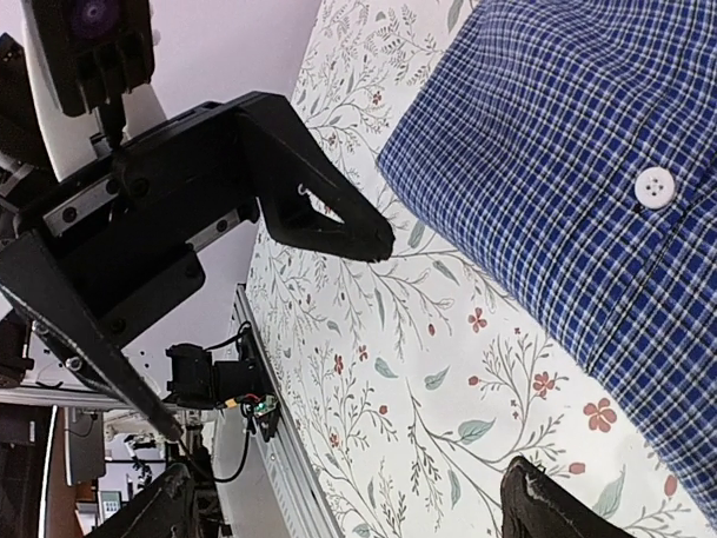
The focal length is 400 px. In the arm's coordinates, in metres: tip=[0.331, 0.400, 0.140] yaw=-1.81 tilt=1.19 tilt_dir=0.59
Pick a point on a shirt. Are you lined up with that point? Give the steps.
Shirt: at (576, 154)
Spot straight below the gripper: (592, 420)
Error right in the image ≈ 0.039 m (measured parallel to the ground, though from here the point appears left of the landing spot)
Error up in the image ≈ 0.095 m
Image right, in the arm's axes = (cos(yaw), sin(yaw)) = (cos(-1.81), sin(-1.81)) = (-0.237, -0.972)
Image up, in the arm's axes = (-sin(yaw), cos(yaw)) = (0.972, -0.237)
Move = error right × image right + error up × image up = 0.039 × (-0.237, -0.972) + 0.095 × (0.972, -0.237) = (0.083, -0.060) m
Target = tip + move = (0.331, 0.400) + (0.083, -0.060) = (0.414, 0.340) m
Length of the move = √(0.083² + (-0.060)²) = 0.102 m
Lined up (within 0.02 m)? 0.102 ≥ 0.02, so no
